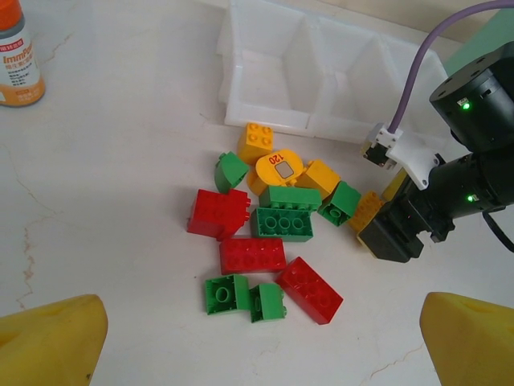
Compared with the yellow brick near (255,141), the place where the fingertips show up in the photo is lower.
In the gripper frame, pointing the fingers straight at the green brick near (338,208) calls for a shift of 0.092m to the right and 0.106m down.
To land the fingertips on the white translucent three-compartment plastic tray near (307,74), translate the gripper 0.063m to the right, 0.032m up and 0.375m forward.
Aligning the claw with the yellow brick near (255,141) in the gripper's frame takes 0.005m to the left and 0.030m down.
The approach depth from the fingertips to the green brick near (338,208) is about 0.259m.
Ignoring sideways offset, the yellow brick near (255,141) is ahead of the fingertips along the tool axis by 0.275m.
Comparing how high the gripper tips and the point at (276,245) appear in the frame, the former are lower.
